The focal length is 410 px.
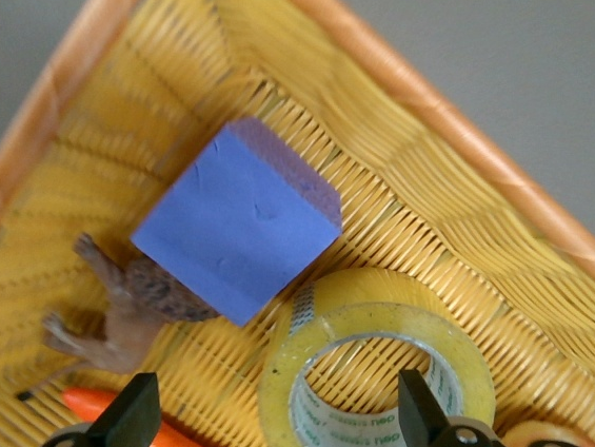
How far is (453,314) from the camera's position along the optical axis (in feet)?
0.73

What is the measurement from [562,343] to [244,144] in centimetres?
19.8

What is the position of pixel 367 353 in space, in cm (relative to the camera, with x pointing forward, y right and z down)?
(23.3, 4.0, 7.5)

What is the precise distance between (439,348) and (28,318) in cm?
21.0

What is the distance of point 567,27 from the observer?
0.20 m

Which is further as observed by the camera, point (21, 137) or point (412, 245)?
point (412, 245)

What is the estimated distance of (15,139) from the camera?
153mm

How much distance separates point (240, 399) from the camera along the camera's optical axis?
241mm

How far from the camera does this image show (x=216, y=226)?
158mm

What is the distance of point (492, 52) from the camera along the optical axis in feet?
0.66

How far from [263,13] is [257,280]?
0.10 m

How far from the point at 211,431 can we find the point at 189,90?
196 millimetres

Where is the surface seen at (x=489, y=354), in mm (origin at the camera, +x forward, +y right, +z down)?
(225, 108, 74)

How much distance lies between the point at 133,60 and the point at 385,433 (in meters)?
0.22

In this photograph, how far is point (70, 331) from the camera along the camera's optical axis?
213mm

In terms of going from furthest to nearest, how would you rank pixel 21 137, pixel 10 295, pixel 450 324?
pixel 10 295 > pixel 450 324 > pixel 21 137

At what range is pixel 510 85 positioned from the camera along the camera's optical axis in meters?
0.20

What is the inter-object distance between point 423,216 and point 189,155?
0.403 feet

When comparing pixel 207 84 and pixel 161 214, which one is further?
pixel 207 84

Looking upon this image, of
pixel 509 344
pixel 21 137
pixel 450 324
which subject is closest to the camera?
pixel 21 137

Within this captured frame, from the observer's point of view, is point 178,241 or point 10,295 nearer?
point 178,241

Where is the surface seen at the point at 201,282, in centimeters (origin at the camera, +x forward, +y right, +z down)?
(16.4, -3.8, 2.4)

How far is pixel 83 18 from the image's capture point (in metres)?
0.14
